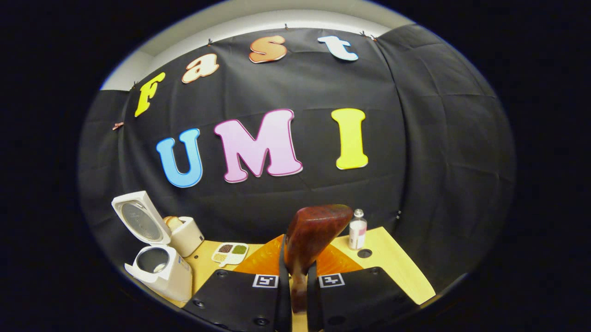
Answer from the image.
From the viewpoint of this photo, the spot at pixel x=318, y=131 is 0.627 metres away.
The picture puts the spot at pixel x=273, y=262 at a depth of 0.084 metres.
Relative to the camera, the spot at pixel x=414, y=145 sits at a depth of 0.601 metres.
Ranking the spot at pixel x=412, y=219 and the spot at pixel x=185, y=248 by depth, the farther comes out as the spot at pixel x=412, y=219.
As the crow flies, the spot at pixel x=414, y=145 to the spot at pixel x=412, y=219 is 0.469 metres.
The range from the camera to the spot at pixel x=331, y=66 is 0.593 metres.
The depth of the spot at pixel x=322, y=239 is 0.064 metres.
